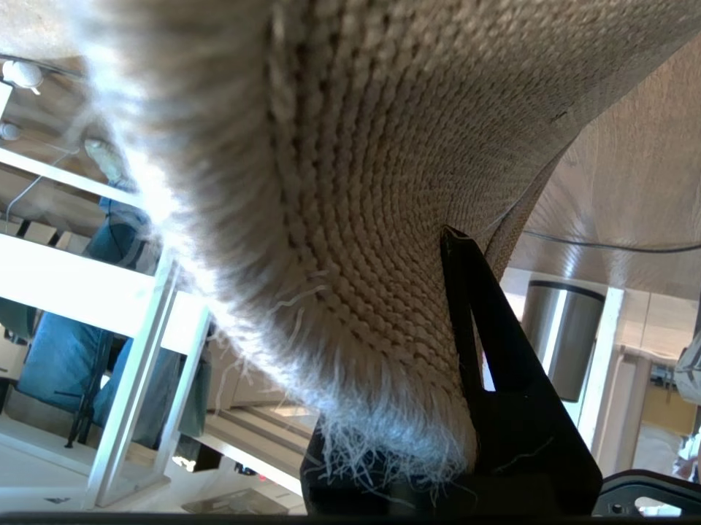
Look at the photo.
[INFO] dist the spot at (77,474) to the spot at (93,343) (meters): 0.34
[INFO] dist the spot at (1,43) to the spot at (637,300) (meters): 1.58
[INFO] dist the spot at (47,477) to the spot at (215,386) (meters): 1.11
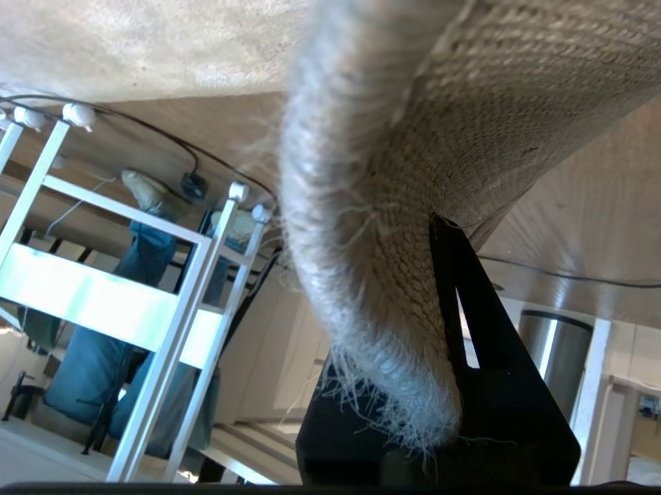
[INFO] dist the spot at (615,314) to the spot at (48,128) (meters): 1.46
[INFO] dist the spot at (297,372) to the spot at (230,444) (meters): 0.62
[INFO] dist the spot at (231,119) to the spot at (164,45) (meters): 0.19
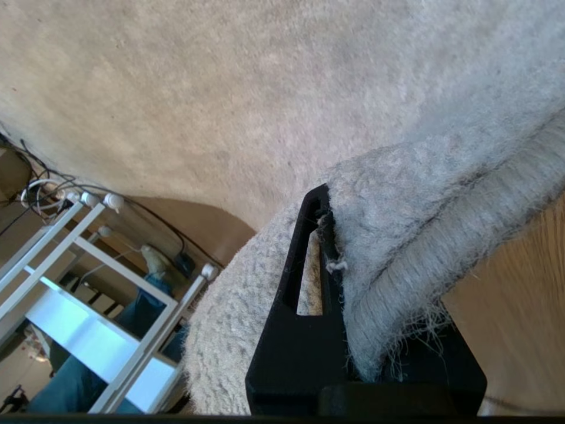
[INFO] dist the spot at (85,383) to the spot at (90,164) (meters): 0.83
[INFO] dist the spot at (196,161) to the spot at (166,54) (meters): 0.21
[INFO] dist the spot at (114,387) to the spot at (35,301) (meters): 0.69
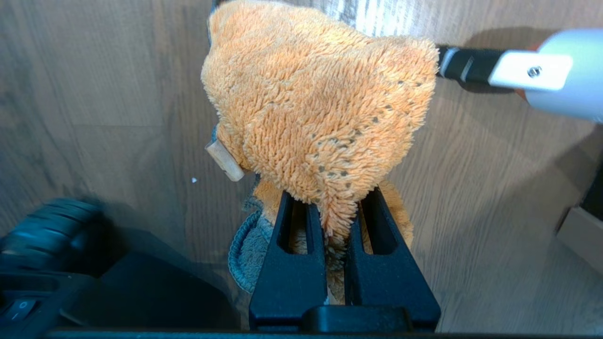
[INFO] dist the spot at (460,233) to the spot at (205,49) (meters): 0.45
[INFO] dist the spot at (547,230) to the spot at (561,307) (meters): 0.16
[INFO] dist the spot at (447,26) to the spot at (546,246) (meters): 0.36
